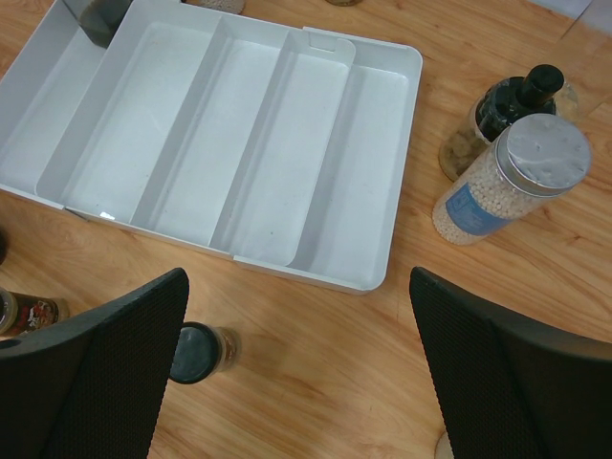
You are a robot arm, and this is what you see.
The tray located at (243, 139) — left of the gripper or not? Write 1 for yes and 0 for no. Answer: 1
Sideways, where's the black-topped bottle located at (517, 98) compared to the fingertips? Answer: 17.1 centimetres right
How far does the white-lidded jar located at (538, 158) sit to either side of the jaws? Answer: 15.7 centimetres right
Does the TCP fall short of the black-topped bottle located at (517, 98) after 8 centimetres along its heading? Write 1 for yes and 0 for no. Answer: 1
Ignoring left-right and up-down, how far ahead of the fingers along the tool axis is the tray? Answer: 25.8 centimetres
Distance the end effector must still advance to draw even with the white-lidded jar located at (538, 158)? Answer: 11.0 centimetres
